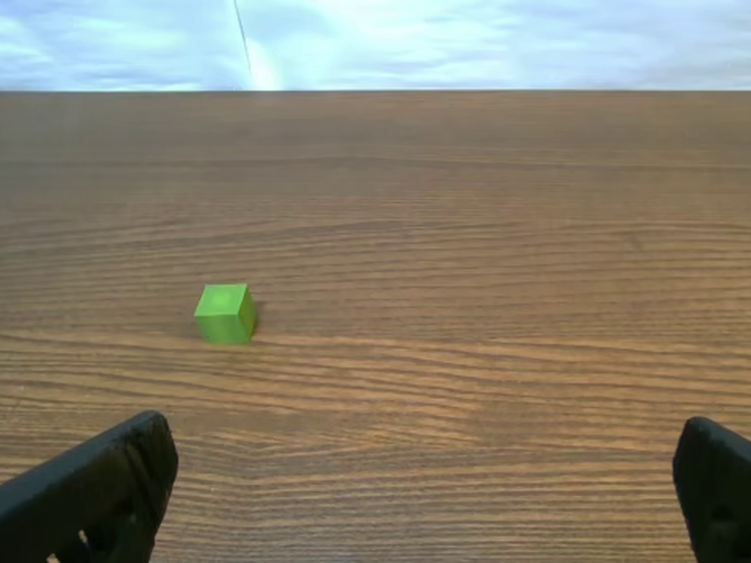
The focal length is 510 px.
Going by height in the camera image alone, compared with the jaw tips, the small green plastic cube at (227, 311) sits higher.
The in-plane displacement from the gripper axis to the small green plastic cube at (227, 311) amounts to 12.1 centimetres to the left and 8.6 centimetres down.
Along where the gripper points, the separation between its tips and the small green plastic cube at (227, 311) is 18.9 centimetres.
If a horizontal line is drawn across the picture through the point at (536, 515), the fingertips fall above it.
